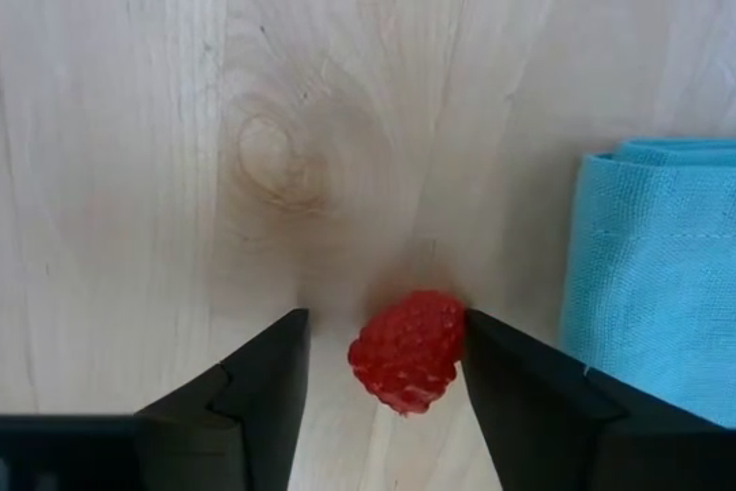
<question>Estimate the camera's range to the red raspberry at (408, 349).</question>
<answer>The red raspberry at (408, 349) sits about 10 cm away.</answer>
<question>Set the gripper width for the red raspberry at (408, 349): how wide is it?</question>
<answer>Looks like 2 cm.</answer>
<question>How far off is the teal cloth at (664, 278) from the red raspberry at (408, 349)?</question>
<answer>6 cm</answer>
